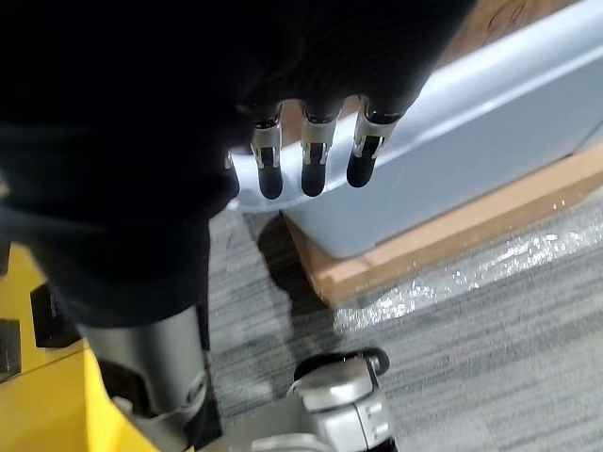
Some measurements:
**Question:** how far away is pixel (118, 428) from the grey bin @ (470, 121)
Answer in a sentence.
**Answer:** The direct distance between the grey bin @ (470, 121) and pixel (118, 428) works out to 51.2 cm.

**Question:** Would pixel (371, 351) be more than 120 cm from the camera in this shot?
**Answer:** no

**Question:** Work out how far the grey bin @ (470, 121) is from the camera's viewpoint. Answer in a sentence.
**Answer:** The estimated depth of the grey bin @ (470, 121) from the camera is 19.0 cm.

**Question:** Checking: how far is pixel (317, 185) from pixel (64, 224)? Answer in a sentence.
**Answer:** Measured in 3D, the distance from pixel (317, 185) to pixel (64, 224) is 13.1 cm.

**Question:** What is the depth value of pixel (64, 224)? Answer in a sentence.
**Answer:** From the lens, pixel (64, 224) is about 5.3 cm away.

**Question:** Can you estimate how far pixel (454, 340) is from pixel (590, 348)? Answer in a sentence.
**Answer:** The direct distance between pixel (590, 348) and pixel (454, 340) works out to 21.2 cm.

